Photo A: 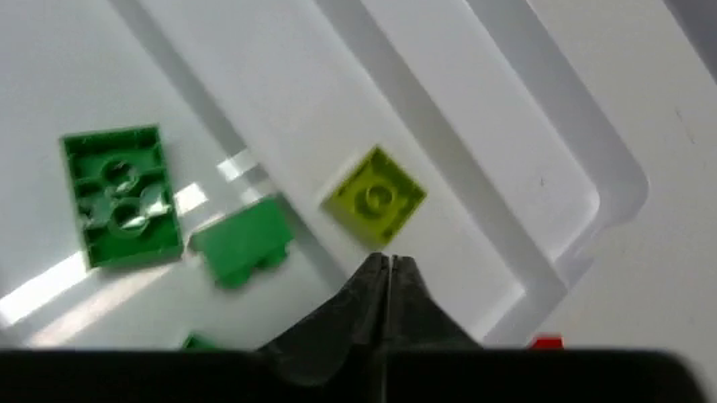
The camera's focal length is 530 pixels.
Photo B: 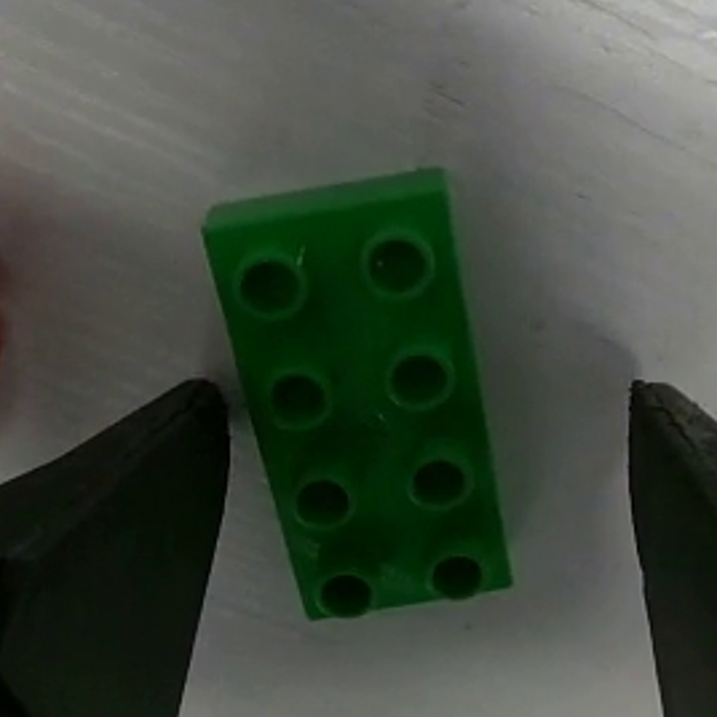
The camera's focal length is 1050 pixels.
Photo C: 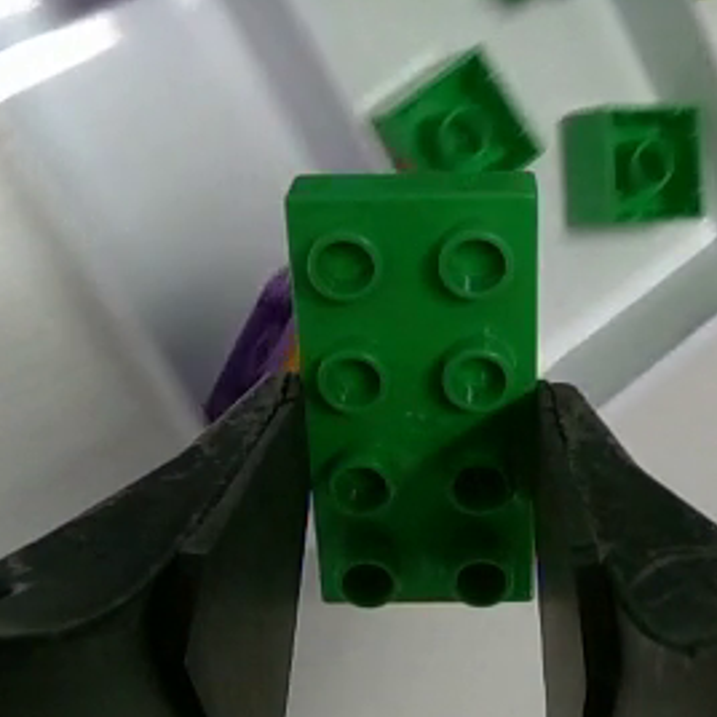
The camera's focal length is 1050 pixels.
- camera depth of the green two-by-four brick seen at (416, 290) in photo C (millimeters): 137
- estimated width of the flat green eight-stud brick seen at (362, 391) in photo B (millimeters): 31
